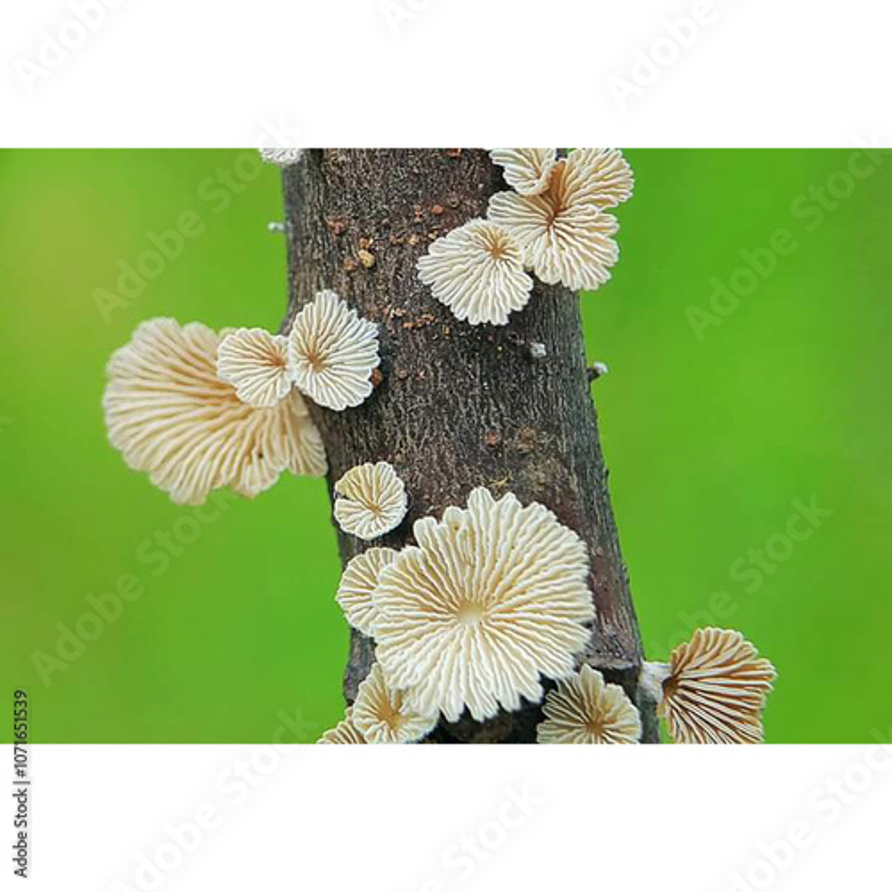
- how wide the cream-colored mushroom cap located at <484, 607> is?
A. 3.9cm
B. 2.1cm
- B.
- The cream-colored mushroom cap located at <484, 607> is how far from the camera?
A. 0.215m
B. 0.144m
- B.
